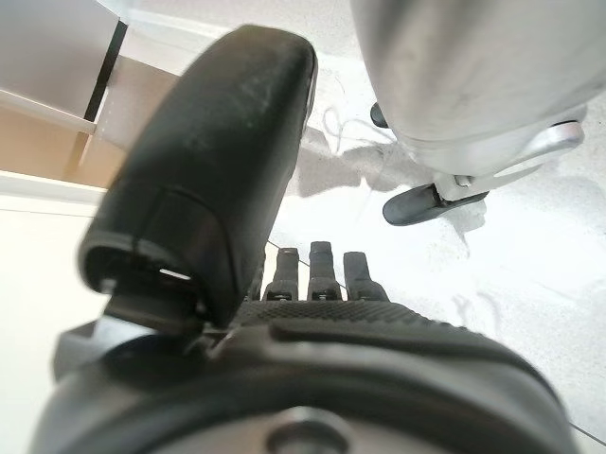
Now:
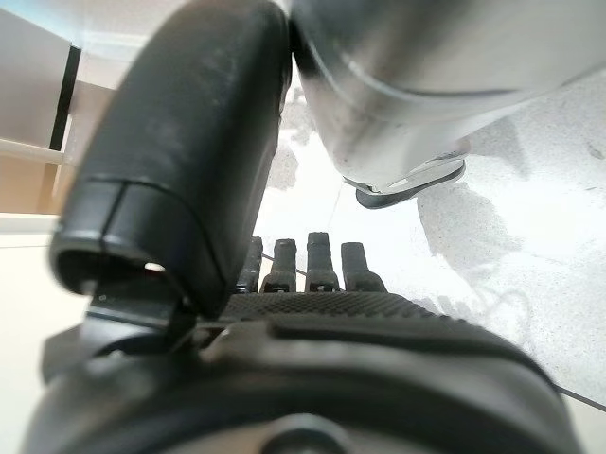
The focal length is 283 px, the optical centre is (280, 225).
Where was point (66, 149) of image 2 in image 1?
[99, 121]
